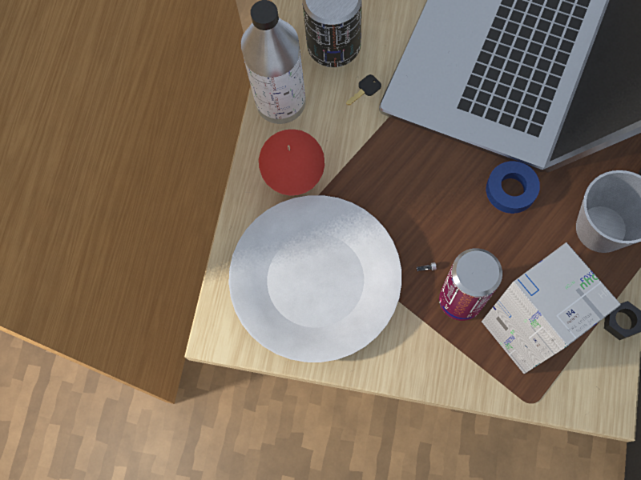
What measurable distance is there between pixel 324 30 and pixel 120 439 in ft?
3.838

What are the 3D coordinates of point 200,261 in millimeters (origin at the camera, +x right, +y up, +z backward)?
(-280, -50, -1788)

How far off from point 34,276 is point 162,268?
53.7cm

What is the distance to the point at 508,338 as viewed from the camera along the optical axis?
0.868 metres

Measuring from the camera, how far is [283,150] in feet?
3.020

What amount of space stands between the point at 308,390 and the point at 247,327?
2.922ft

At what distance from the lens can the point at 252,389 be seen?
1.771 meters

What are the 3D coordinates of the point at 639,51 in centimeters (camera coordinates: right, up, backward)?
(36.6, 21.6, -87.5)

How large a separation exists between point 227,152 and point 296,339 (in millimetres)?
1030

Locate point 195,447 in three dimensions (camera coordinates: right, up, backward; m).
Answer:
(-0.285, -0.473, -1.736)

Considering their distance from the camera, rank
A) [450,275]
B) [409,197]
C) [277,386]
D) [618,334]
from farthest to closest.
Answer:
[277,386], [409,197], [618,334], [450,275]

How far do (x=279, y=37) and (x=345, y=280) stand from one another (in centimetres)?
30.0

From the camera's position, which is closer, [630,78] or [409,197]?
[630,78]

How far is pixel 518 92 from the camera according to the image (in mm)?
1000

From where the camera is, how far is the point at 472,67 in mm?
1015

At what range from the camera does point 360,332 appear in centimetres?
91.0

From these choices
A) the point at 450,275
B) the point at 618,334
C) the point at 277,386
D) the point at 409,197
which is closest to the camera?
the point at 450,275

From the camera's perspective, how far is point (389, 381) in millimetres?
907

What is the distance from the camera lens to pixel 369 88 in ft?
3.356

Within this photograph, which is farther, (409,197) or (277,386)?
(277,386)

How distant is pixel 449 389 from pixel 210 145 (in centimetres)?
97.2

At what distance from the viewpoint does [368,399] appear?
1.753 m
